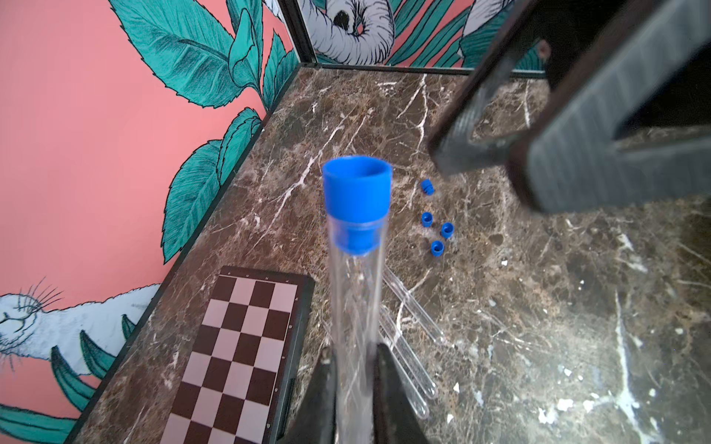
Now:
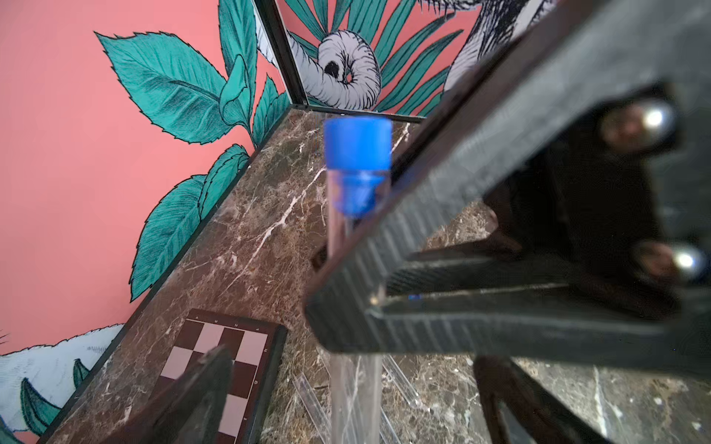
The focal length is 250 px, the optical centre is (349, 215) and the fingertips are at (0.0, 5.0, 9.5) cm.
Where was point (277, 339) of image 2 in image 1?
[306, 289]
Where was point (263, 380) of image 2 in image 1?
[296, 325]
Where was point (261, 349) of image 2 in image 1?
[292, 298]
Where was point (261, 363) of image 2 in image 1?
[293, 311]
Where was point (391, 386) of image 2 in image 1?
[417, 327]
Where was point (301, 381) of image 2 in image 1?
[331, 326]
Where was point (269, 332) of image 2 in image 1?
[299, 283]
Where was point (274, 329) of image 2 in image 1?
[303, 280]
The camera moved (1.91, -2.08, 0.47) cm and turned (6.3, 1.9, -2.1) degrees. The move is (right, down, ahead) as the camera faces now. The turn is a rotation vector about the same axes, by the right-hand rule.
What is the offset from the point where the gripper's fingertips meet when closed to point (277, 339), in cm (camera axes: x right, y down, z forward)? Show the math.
Match in image 1: (306, 289)
Lens distortion: small, but non-square pixels can throw off triangulation
Depth ≈ 31.5 cm
Right of the camera ≈ -9.1 cm
Down from the camera ≈ 14.7 cm
From the fingertips = (right, down, depth) - fingertips = (-9.1, 14.7, 31.5) - (0.0, 5.0, 9.5) = (-9.1, 9.7, 22.0) cm
Would closing now pinch that exact spot? no
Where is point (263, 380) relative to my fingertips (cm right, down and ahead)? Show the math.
Match in image 1: (296, 325)
Lens distortion: small, but non-square pixels can throw off triangulation
Depth ≈ 29.3 cm
Right of the camera ≈ -10.1 cm
Down from the camera ≈ 18.3 cm
From the fingertips = (right, down, depth) - fingertips = (-10.1, 18.3, 29.3) - (0.0, 5.0, 9.5) = (-10.1, 13.3, 19.8) cm
Would closing now pinch that exact spot? no
